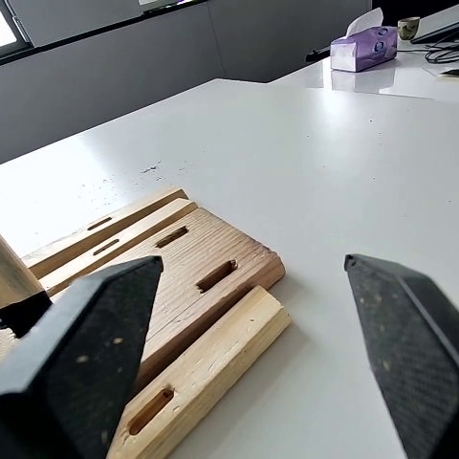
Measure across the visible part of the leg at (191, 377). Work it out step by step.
Physical size: about 3.6 cm
Opposite edges: (174, 361), (216, 401)
Size in the image = sqrt((216 - 174)^2 + (401 - 361)^2) = 58 px
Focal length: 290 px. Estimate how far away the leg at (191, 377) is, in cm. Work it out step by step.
Distance from the camera = focal length * physical size / size in the image = 290 * 3.6 / 58 = 18.0 cm
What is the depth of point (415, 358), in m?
0.064
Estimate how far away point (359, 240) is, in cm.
26.4
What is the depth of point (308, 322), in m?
0.210
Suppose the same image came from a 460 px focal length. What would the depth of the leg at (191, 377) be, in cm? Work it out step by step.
Distance from the camera = focal length * physical size / size in the image = 460 * 3.6 / 58 = 28.6 cm
